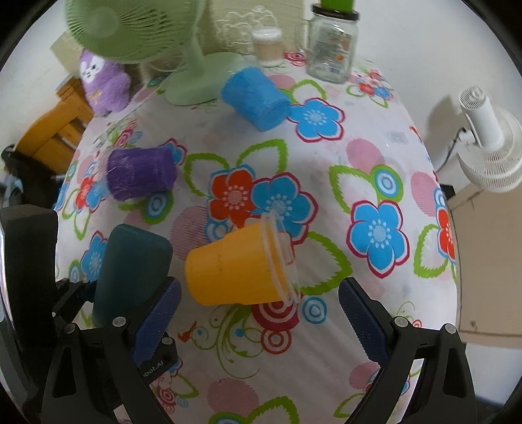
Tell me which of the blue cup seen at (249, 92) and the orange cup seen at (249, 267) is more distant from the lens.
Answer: The blue cup
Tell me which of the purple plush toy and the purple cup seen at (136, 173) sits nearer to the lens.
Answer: The purple cup
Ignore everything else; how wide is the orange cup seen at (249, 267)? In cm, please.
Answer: 5.7 centimeters
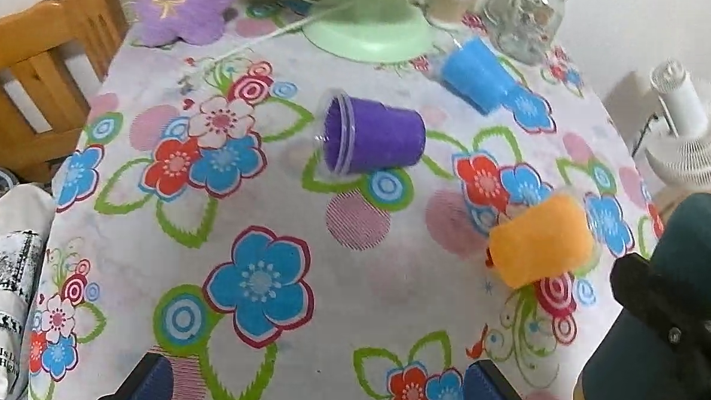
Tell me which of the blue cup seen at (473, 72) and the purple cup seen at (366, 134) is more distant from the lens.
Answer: The blue cup
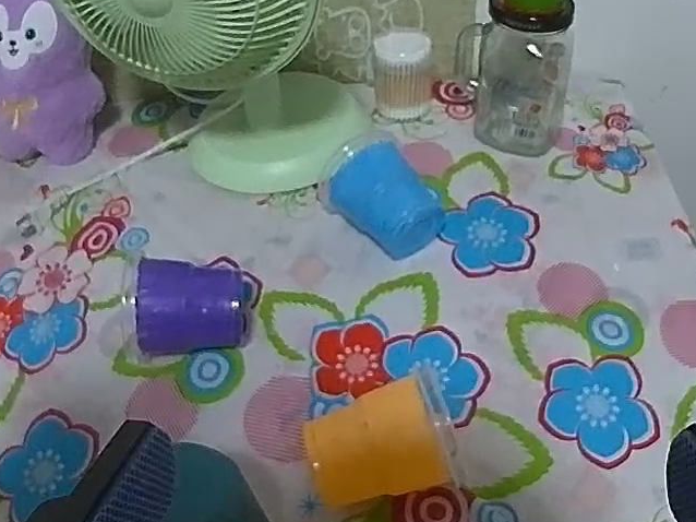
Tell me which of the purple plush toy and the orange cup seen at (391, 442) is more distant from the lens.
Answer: The purple plush toy
